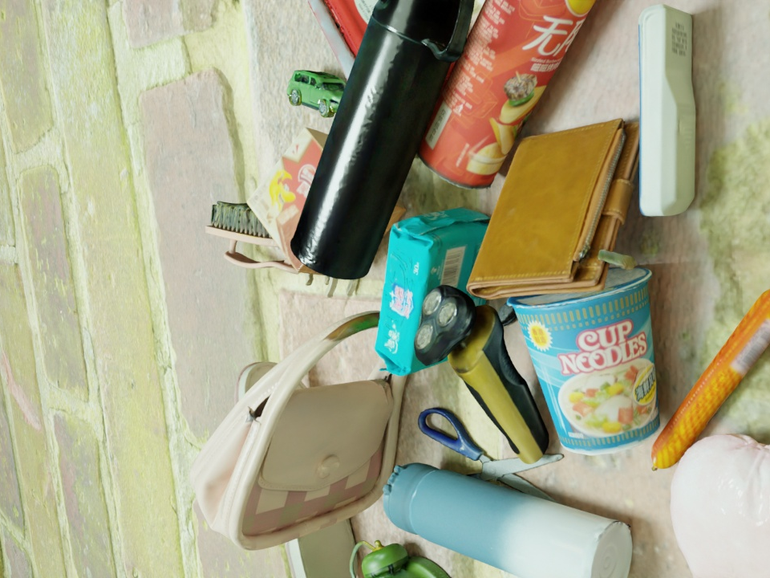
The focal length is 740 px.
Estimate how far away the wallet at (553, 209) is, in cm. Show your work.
Edges: (636, 122), (472, 294)
Physical size across the line of sight ≈ 16.0 cm
Size in the image = sqrt((636 - 472)^2 + (294 - 122)^2) = 238 px
Distance = focal length * physical size / size in the image = 740 * 16.0 / 238 = 49.7 cm
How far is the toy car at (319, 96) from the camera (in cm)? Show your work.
Edges: (288, 81), (340, 100)
Physical size across the line of sight ≈ 5.3 cm
Size in the image = sqrt((340 - 288)^2 + (100 - 81)^2) = 55 px
Distance = focal length * physical size / size in the image = 740 * 5.3 / 55 = 71.3 cm
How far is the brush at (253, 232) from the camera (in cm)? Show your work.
Edges: (212, 205), (298, 271)
Physical size across the line of sight ≈ 12.0 cm
Size in the image = sqrt((298 - 212)^2 + (271 - 205)^2) = 108 px
Distance = focal length * physical size / size in the image = 740 * 12.0 / 108 = 82.2 cm
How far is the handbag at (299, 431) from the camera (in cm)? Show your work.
Edges: (193, 489), (407, 380)
Physical size across the line of sight ≈ 22.1 cm
Size in the image = sqrt((407 - 193)^2 + (489 - 380)^2) = 240 px
Distance = focal length * physical size / size in the image = 740 * 22.1 / 240 = 68.1 cm
